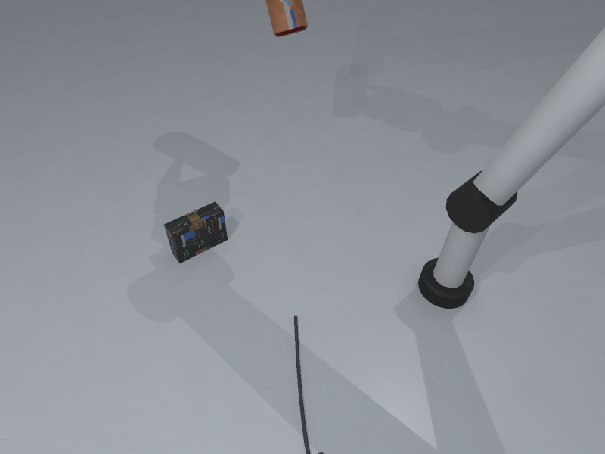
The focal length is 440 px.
Compute the depth of the point at (224, 225) in camera coordinates. A rough figure will do.
Approximately 0.74 m.
For this image, determine the depth of the box located at (197, 231). A rough figure will do.
Approximately 0.70 m.
Please give distance of the point at (10, 27) from the box located at (197, 231). A rough figure will do.
Approximately 1.15 m.
the point at (492, 215) further than 0.22 m from cam
Yes.
